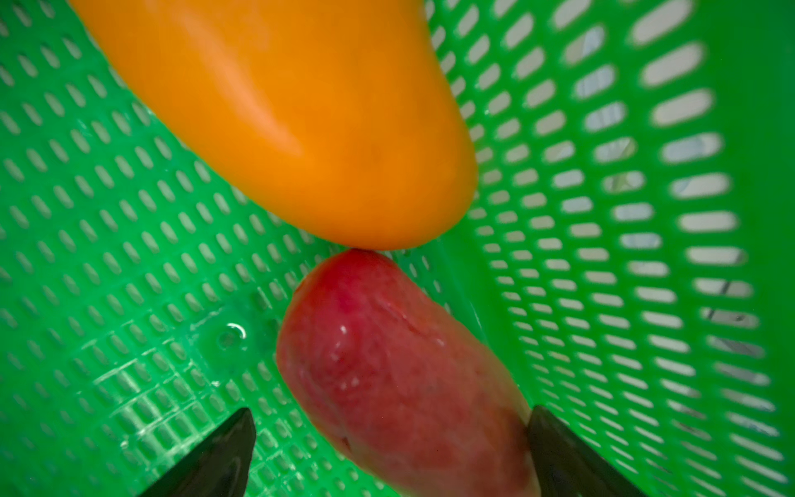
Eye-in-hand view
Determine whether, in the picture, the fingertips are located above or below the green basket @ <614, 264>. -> Below
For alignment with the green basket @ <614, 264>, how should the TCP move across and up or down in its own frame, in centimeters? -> Right: 6.1 cm / up: 5.3 cm
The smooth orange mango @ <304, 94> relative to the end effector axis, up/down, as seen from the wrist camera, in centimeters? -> Up: 9.1 cm
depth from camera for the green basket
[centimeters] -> 7.6 cm
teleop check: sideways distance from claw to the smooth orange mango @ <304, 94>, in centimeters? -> Left: 1.9 cm
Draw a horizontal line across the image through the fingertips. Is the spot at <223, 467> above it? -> No
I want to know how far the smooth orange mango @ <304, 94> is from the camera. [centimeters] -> 5.9 cm
